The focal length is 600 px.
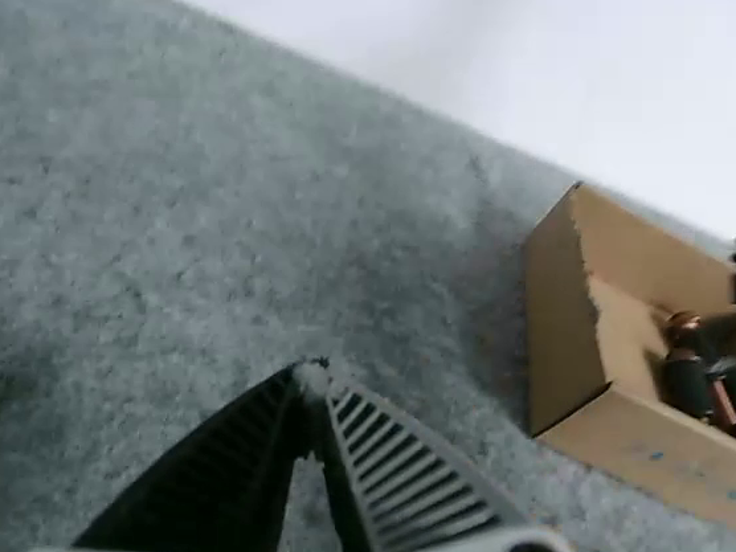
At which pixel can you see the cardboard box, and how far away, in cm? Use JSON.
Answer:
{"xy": [663, 440], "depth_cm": 25.4}

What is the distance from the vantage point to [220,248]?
26.9 centimetres

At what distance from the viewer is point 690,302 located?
392mm

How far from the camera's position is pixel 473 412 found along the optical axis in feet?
0.89

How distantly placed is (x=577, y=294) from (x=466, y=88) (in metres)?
0.22

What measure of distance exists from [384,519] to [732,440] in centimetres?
22.7

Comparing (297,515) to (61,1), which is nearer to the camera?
(297,515)

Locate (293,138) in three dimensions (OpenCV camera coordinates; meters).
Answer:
(-0.044, -0.081, 0.353)

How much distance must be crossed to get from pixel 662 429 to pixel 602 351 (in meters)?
0.04

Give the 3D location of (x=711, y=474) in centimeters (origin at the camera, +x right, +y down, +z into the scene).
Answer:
(14.8, 8.6, 26.2)

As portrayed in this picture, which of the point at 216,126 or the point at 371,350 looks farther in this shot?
the point at 216,126

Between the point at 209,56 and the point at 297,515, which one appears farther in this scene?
the point at 209,56

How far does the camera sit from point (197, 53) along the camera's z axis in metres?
0.37

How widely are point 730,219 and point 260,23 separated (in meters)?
0.42

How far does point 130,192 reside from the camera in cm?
26.8

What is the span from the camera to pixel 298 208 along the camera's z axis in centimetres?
31.3

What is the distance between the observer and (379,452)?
0.10 m

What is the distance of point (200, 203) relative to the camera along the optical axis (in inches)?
11.13
